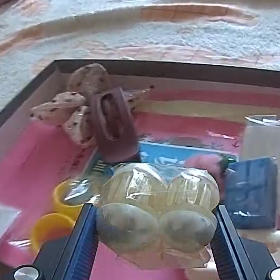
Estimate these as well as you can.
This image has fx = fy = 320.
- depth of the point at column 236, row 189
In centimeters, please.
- About 18.7 centimeters
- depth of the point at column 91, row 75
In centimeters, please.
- About 32.5 centimeters
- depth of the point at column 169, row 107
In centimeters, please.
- About 31.2 centimeters
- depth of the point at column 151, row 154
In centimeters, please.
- About 26.8 centimeters
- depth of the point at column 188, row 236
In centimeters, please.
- About 10.2 centimeters
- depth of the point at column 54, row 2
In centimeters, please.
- About 68.4 centimeters
